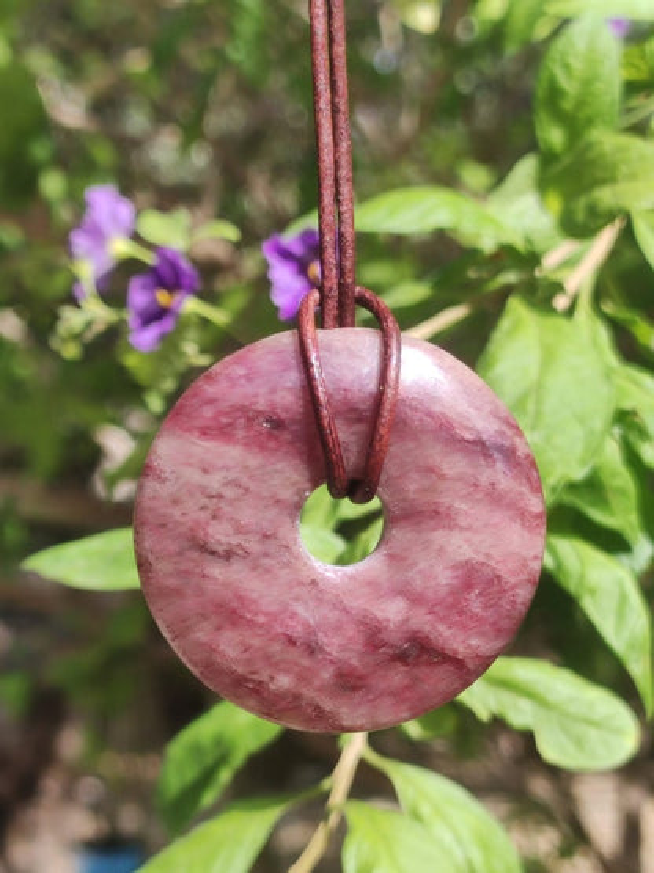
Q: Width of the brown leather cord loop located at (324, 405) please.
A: It's about 0.008 m across.
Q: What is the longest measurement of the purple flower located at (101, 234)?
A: 0.019 m end to end.
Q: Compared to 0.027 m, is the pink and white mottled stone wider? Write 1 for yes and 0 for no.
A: 1
